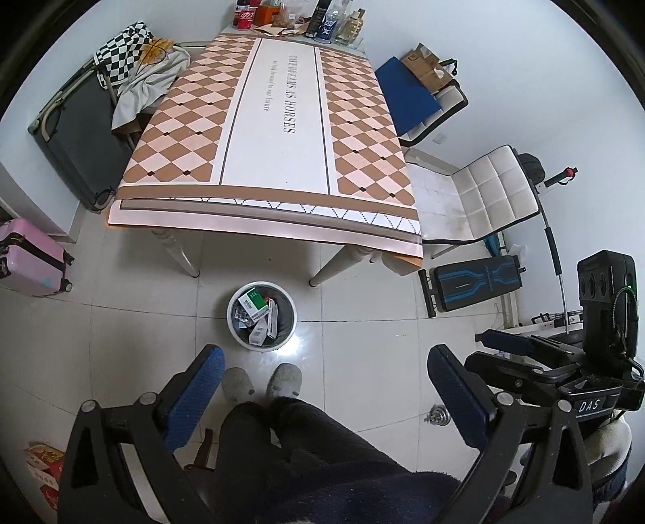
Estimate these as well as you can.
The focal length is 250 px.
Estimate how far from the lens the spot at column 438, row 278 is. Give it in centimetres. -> around 142.7 centimetres
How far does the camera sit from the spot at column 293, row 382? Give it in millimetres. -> around 986 millimetres
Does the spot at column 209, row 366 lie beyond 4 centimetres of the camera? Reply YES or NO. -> YES
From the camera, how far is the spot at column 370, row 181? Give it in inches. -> around 21.5 inches
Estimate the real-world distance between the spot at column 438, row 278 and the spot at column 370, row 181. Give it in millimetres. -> around 1101 millimetres
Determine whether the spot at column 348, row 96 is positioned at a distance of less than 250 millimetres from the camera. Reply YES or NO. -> NO
